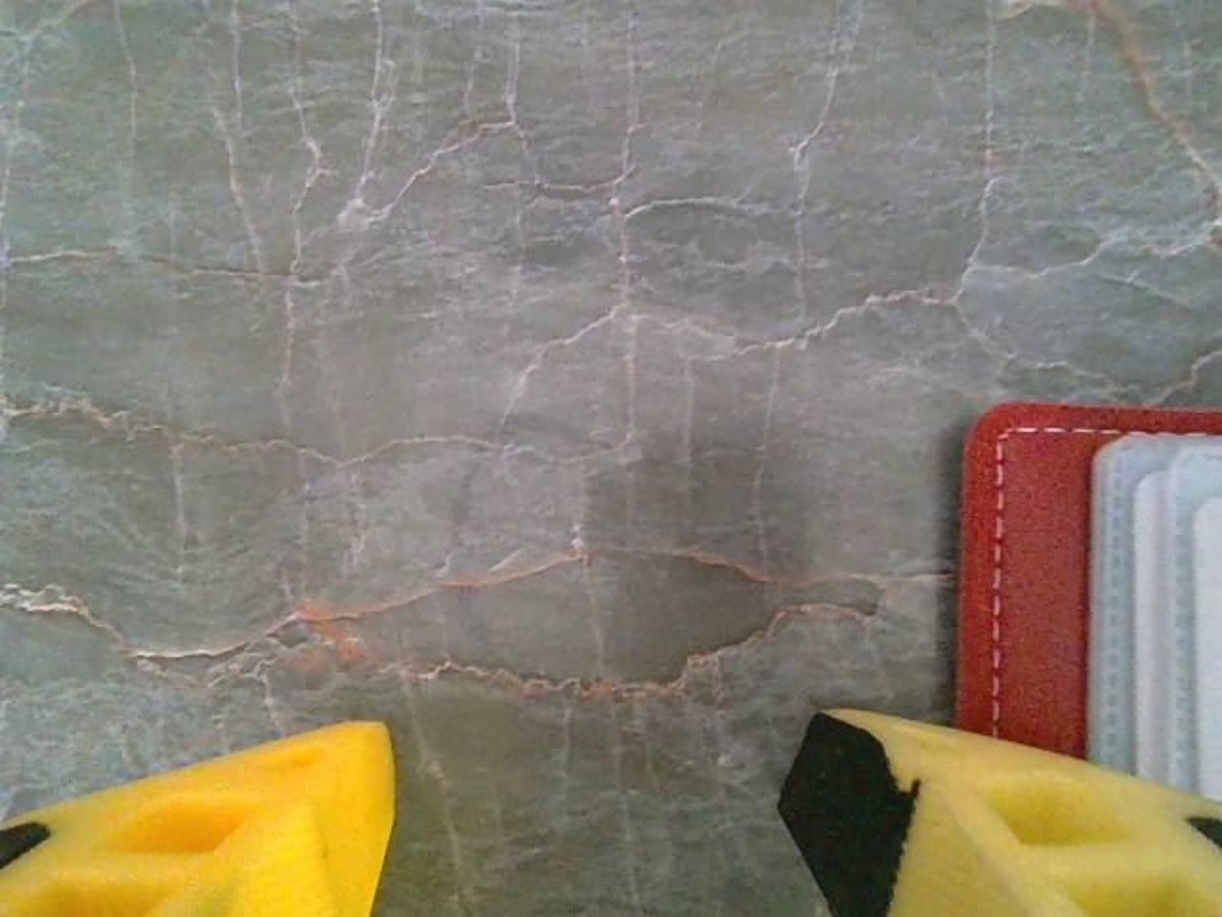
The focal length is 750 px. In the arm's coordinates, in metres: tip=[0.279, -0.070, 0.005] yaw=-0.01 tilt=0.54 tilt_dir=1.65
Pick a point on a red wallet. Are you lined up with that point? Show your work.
Red wallet: pixel (1024, 535)
Where the gripper would land: (611, 738)
Error right in the picture ≈ 0.049 m
Error up in the picture ≈ 0.024 m
Picture right, in the arm's axes = (cos(yaw), sin(yaw)) = (cos(-0.01), sin(-0.01)) = (1.000, -0.010)
Picture up, in the arm's axes = (-sin(yaw), cos(yaw)) = (0.010, 1.000)
Move = error right × picture right + error up × picture up = 0.049 × (1.000, -0.010) + 0.024 × (0.010, 1.000) = (0.049, 0.024) m
Goal = tip + move = (0.279, -0.070) + (0.049, 0.024) = (0.328, -0.046) m
Length of the move = √(0.049² + 0.024²) = 0.055 m
Lined up (within 0.02 m)? 0.055 ≥ 0.02, so no
